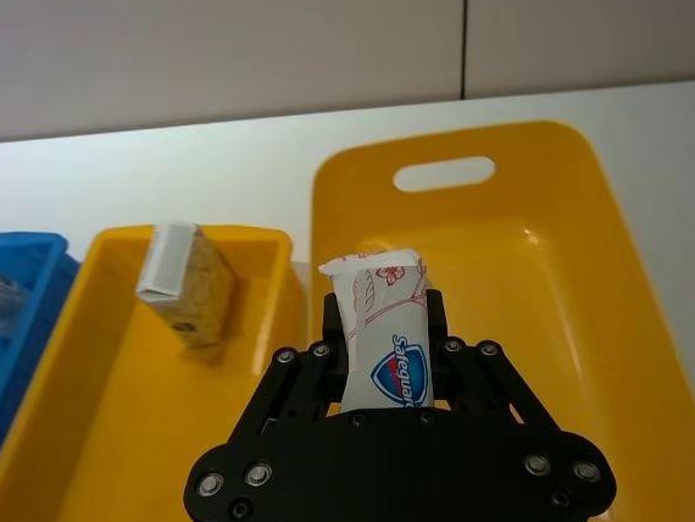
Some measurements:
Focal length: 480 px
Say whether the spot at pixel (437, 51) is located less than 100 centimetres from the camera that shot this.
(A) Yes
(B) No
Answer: (A)
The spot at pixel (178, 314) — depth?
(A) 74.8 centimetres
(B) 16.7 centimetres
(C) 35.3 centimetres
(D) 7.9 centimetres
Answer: (C)
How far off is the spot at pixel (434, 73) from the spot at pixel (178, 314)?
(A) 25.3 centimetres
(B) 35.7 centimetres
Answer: (B)
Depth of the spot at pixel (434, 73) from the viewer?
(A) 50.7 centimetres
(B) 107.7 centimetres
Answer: (A)
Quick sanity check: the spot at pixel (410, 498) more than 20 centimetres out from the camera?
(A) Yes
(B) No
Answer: (B)
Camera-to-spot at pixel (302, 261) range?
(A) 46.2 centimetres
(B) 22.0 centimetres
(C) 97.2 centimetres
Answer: (A)
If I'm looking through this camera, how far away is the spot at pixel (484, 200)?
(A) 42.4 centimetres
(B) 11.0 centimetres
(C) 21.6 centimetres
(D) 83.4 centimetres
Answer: (A)
